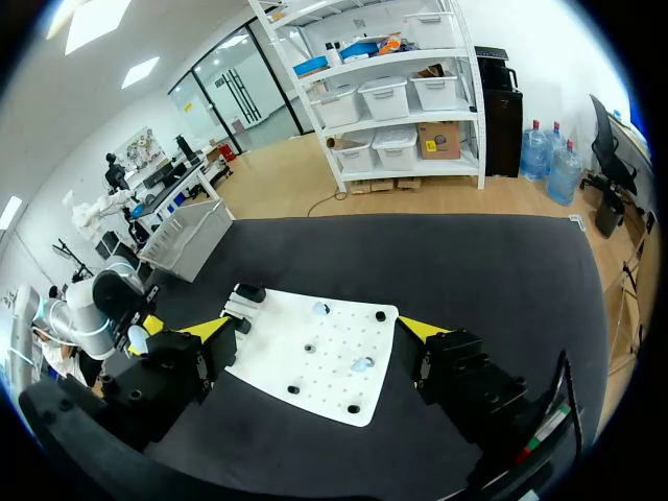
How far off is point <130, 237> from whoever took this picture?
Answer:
239.3 centimeters
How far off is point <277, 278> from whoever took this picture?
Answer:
38.9 centimeters
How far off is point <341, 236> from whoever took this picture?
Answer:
39.9 centimeters
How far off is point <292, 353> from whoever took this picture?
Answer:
27.2 centimeters
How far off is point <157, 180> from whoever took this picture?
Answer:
170.6 centimeters
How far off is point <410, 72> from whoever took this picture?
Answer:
120.0 centimeters
